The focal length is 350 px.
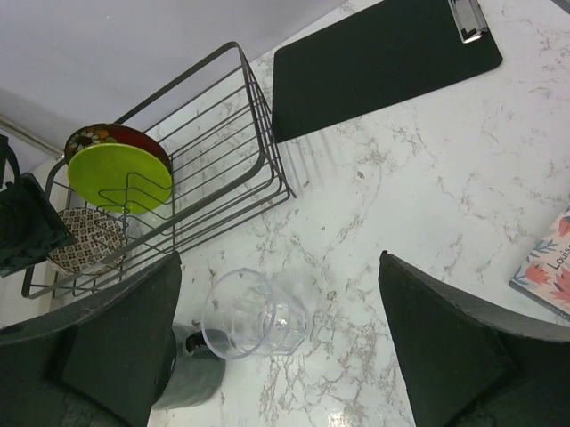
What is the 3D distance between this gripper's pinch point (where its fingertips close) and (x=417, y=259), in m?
0.247

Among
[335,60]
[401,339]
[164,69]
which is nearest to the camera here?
[401,339]

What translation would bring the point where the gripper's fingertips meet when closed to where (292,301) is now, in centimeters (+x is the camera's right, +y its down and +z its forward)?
(1.2, 7.1, 21.8)

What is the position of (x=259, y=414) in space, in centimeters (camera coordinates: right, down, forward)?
(-2.5, 21.1, 36.3)

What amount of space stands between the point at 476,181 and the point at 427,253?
9.1 cm

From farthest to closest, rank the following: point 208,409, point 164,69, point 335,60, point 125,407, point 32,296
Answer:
point 164,69 > point 335,60 > point 32,296 > point 208,409 > point 125,407

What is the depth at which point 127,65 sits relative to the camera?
615mm

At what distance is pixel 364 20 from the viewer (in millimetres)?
543

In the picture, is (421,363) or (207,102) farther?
(207,102)

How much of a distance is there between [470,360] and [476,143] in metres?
0.357

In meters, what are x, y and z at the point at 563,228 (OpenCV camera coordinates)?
(0.229, 0.011, 0.281)

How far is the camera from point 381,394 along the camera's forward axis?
0.317 meters

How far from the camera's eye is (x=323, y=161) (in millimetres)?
464

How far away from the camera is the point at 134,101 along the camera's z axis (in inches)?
26.79

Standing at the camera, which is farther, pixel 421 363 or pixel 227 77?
pixel 227 77

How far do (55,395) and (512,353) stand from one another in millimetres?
87

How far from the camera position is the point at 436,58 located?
0.444 m

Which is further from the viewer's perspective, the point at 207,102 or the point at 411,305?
the point at 207,102

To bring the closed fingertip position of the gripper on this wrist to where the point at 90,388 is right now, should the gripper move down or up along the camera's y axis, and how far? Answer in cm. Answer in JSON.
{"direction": "down", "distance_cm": 1.9}

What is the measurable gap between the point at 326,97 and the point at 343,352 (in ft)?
1.152

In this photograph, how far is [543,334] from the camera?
6.6 centimetres

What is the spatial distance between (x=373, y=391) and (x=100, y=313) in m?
0.303

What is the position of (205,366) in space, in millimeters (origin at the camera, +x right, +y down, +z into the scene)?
(-84, 165, 373)

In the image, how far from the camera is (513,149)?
0.351 metres

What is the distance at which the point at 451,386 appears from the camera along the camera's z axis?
85 millimetres

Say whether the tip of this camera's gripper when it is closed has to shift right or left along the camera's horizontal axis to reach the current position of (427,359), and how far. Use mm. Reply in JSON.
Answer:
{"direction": "right", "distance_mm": 43}

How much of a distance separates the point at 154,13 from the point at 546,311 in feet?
2.109
